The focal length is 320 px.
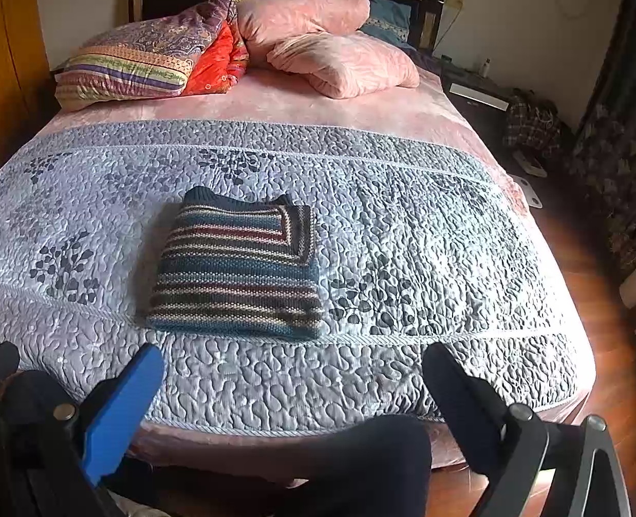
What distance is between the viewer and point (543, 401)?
0.446 meters

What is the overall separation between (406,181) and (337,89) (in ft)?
1.560

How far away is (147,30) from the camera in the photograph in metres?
0.780

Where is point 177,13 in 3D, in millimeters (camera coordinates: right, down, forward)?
(-805, -1491, 1337)

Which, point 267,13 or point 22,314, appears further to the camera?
point 267,13

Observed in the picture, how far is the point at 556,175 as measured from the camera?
2.036 m

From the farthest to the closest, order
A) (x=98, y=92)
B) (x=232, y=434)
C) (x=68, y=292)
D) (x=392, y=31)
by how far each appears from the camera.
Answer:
(x=392, y=31), (x=98, y=92), (x=68, y=292), (x=232, y=434)

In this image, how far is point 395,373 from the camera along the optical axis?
449 mm

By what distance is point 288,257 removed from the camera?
50.3 centimetres

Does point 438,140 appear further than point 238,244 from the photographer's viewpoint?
Yes

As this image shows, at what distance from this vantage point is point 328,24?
1054 mm

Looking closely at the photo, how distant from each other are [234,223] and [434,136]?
805 millimetres

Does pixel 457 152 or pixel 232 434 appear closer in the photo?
pixel 232 434

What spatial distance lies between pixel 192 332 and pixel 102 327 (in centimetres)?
16.6

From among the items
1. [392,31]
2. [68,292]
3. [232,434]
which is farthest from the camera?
[392,31]

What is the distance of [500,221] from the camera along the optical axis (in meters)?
0.748

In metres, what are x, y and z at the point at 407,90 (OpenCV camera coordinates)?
(0.411, -0.744, 1.229)

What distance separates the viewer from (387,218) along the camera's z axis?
0.671 metres

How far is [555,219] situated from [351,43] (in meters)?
1.706

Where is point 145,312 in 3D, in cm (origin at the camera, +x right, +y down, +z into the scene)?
(-28.2, 8.9, 46.1)

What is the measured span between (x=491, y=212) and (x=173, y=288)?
781mm

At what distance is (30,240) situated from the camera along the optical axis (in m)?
0.489

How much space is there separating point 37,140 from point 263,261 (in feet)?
3.453
